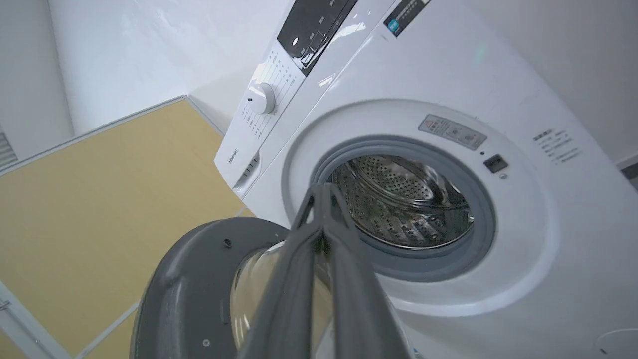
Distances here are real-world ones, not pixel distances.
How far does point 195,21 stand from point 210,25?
0.278 ft

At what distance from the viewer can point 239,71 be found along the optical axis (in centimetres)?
105.1

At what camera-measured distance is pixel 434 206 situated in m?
0.490

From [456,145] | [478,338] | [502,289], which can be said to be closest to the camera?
[456,145]

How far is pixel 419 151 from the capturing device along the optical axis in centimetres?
37.6

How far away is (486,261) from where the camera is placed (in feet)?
1.413

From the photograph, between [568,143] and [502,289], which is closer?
[568,143]

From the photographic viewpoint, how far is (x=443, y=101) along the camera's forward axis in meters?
0.311

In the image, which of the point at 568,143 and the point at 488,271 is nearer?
the point at 568,143

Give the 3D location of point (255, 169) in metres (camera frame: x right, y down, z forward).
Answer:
(-0.147, -0.018, 0.577)

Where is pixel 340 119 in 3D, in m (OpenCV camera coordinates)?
(0.037, -0.096, 0.411)

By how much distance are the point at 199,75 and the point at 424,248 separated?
1.216 meters

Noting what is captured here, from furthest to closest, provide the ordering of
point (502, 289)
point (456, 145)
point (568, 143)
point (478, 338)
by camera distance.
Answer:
point (478, 338) > point (502, 289) > point (456, 145) > point (568, 143)

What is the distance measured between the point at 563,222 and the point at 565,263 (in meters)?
0.081

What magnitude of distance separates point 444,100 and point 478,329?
508 mm

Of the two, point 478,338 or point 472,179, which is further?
point 478,338

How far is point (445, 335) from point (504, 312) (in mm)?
181

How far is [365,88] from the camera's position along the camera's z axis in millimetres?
350

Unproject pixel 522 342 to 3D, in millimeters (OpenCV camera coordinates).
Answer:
(417, 341, 480)

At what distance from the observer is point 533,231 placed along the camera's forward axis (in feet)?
1.189

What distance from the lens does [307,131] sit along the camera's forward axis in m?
0.450

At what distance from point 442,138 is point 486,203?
12.8 cm

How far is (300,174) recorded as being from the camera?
1.731 ft
